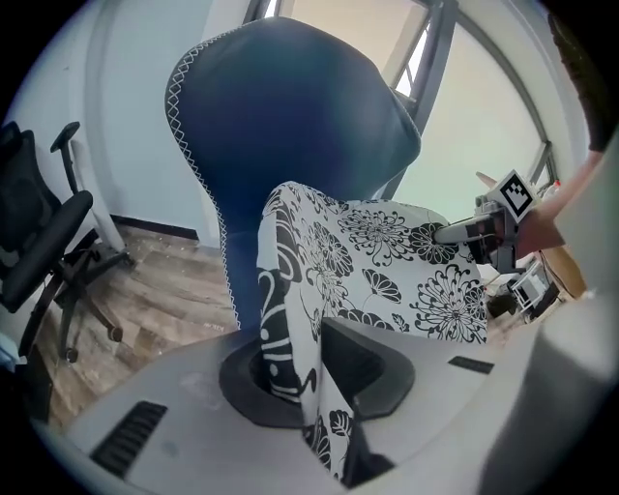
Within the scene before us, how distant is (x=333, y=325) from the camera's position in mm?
90

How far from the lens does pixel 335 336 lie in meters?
0.085

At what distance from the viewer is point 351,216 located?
22.9cm

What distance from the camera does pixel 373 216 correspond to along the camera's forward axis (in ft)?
0.767

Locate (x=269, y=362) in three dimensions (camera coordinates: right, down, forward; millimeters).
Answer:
(-22, 61, 64)

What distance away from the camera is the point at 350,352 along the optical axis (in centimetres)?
7.3

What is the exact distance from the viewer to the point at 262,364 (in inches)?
2.64

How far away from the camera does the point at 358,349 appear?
6.9 centimetres

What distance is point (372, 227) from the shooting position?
9.13 inches

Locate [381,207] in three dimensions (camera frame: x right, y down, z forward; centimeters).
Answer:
(12.0, -6.8, 23.2)

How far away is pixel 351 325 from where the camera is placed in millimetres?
90
